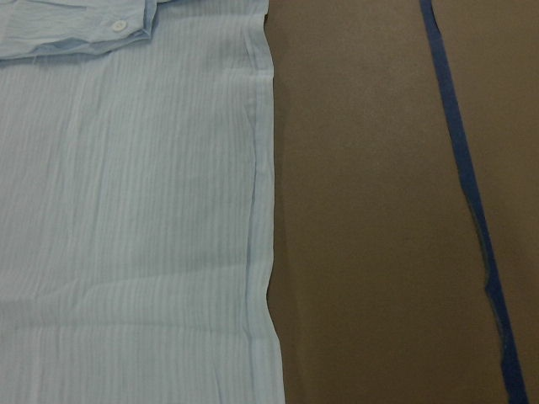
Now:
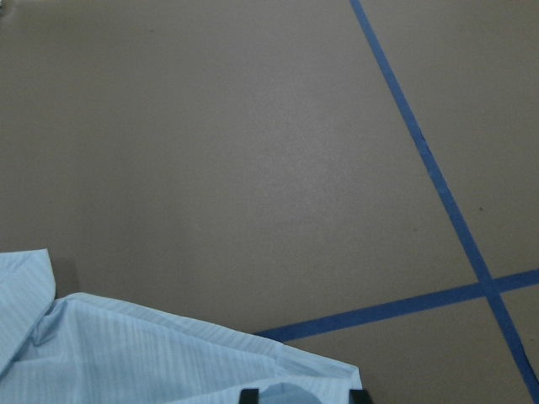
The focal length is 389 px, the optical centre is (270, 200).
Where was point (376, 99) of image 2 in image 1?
out of view
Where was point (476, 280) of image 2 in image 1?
out of view
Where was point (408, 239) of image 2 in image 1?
out of view
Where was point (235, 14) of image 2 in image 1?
out of view
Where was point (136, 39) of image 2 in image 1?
out of view
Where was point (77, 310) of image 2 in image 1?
out of view
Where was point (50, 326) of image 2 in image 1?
out of view
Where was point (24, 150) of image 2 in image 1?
out of view
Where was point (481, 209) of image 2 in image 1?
out of view
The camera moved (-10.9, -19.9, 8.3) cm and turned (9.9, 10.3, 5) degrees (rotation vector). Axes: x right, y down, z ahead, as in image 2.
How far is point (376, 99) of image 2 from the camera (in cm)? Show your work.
In image 1: out of view, so can't triangulate
Depth ≈ 34.9 cm
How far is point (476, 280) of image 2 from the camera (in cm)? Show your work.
In image 1: out of view, so can't triangulate
Depth ≈ 27.1 cm
